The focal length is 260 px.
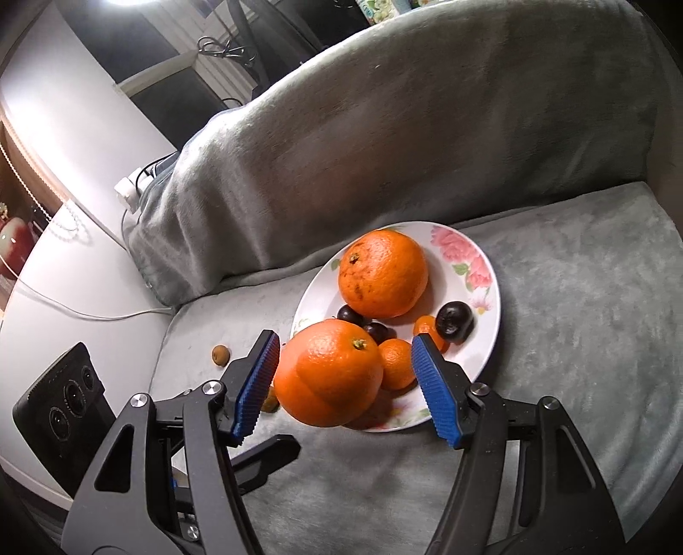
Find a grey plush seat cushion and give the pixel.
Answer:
(576, 298)

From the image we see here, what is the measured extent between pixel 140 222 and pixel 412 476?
0.447m

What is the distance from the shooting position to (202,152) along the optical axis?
231mm

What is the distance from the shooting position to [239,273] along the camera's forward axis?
0.406 meters

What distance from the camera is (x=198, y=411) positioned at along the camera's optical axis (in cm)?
6.0

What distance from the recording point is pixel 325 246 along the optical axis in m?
0.314

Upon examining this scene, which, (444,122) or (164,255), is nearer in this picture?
(444,122)

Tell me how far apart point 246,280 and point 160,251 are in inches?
6.93

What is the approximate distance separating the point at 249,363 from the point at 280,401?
67 millimetres

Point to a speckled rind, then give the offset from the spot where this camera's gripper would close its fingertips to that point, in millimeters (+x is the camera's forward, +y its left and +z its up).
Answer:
(382,273), offset (52, -26, 34)

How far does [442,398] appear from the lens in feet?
0.236

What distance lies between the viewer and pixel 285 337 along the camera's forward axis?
281 millimetres

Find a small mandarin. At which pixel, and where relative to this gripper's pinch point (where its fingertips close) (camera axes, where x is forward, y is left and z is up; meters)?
[397, 363], offset (0.033, -0.034, -0.025)

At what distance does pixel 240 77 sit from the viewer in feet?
2.506

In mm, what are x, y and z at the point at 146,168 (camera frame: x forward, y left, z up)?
(327, 332, 170)

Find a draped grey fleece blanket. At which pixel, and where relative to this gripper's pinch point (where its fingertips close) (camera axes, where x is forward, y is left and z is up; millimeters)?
(384, 127), offset (52, -31, 146)

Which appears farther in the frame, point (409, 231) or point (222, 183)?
point (222, 183)

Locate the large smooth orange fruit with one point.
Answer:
(329, 380)

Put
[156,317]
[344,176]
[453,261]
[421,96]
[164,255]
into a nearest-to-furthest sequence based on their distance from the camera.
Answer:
[421,96] < [453,261] < [344,176] < [164,255] < [156,317]

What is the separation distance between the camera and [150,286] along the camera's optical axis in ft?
1.423

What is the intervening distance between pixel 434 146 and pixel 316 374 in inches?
7.31

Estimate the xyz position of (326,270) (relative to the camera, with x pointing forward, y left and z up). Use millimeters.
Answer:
(263, 17, -1)
